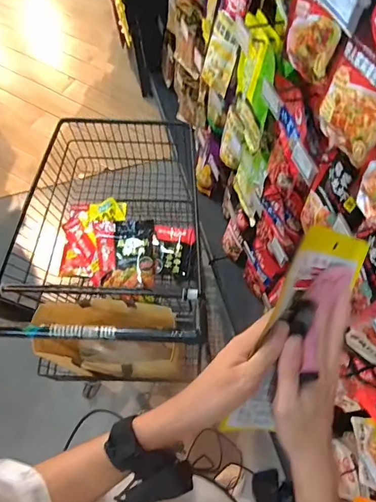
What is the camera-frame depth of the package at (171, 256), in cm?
101.3
